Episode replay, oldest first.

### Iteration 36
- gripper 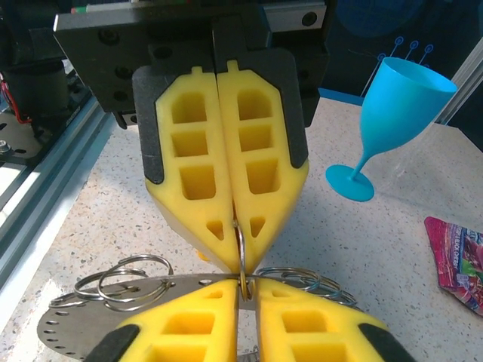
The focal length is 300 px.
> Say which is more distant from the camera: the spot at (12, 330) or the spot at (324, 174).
the spot at (324, 174)
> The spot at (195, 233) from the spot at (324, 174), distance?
36.6 centimetres
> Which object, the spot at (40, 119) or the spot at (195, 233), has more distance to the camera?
the spot at (40, 119)
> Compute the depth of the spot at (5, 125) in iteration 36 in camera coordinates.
34.5 centimetres

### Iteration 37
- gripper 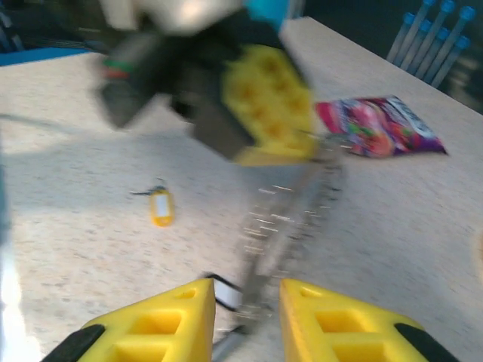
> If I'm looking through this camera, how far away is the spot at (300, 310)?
6.9 centimetres
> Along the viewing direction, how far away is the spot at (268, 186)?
36.3 centimetres
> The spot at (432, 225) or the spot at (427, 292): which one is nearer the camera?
the spot at (427, 292)
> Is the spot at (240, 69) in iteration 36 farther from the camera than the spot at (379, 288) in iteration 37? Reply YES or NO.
NO
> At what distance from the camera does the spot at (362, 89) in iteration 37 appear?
53.7 centimetres
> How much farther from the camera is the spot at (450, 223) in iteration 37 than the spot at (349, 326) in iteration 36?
28.3 centimetres
